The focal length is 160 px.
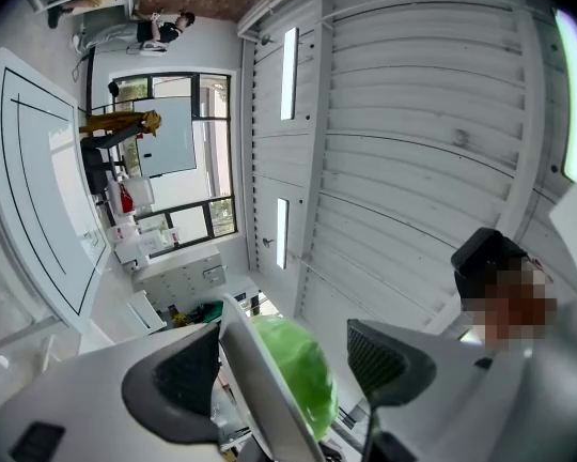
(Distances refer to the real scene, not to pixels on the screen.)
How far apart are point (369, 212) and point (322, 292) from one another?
5.199ft

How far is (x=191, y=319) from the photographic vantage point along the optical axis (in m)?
3.121

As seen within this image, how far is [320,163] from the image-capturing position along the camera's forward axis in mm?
1947

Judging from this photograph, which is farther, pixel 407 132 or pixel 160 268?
pixel 160 268

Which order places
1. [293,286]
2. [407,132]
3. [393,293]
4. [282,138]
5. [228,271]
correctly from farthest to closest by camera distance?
[228,271], [293,286], [282,138], [393,293], [407,132]

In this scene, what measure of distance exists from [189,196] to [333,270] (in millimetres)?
2967

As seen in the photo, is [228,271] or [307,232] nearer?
[307,232]

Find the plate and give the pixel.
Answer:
(258, 391)

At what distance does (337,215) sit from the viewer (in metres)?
2.003

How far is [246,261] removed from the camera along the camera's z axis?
160.11 inches

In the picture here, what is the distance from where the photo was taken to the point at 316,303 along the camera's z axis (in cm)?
277.7

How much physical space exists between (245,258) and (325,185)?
111.85 inches

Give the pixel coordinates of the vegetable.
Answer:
(301,369)

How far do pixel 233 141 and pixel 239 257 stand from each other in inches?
103.22

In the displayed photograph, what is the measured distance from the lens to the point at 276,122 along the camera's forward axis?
7.742ft

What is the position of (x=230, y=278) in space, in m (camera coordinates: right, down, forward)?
(-1.503, 1.217, 3.895)

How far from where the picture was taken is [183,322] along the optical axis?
2.902 metres

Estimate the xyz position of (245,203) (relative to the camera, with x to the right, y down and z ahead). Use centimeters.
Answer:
(-91.7, -59.0, 336.9)

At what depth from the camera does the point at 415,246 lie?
1345 mm
